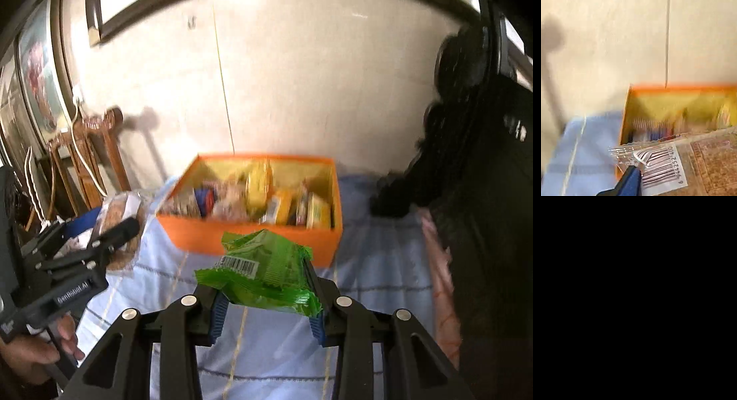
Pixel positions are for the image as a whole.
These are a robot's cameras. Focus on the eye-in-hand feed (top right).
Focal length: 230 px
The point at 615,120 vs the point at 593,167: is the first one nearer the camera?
no
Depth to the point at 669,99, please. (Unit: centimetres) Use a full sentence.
The point at 669,99 is at a depth of 47.2 cm.
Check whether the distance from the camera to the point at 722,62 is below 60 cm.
yes
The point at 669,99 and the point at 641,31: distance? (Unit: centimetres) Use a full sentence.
In the real scene, the point at 669,99 and the point at 641,31 are separated by 15.4 cm, point to point.
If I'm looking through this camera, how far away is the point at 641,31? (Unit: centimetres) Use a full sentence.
The scene depth at the point at 641,31 is 46.8 cm.
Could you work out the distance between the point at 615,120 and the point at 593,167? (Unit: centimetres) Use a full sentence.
The segment joining the point at 615,120 and the point at 593,167 has a length of 14.3 cm.
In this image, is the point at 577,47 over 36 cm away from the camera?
yes
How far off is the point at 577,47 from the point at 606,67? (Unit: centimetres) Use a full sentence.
In the real scene, the point at 606,67 and the point at 577,47 are separated by 8.3 cm, point to point.
